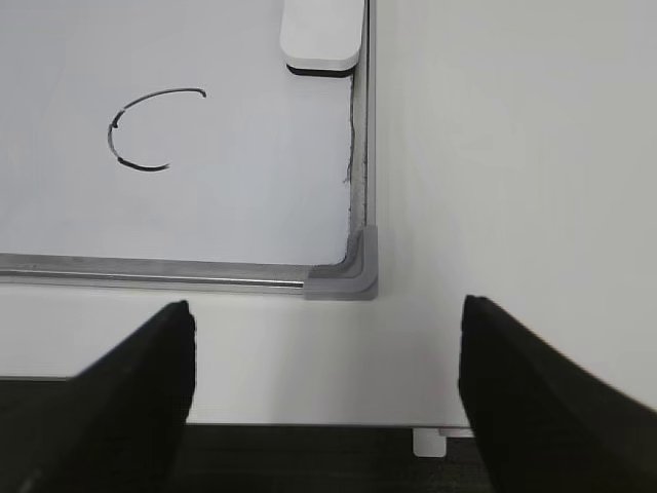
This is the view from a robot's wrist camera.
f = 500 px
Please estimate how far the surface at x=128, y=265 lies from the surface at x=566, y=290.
The distance separating the surface at x=128, y=265 and the surface at x=566, y=290 is roughly 28.4 cm.
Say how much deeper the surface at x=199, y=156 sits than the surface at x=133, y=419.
The extra depth of the surface at x=199, y=156 over the surface at x=133, y=419 is 28.0 cm.
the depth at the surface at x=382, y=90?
By my estimate, the surface at x=382, y=90 is 39.6 cm from the camera.
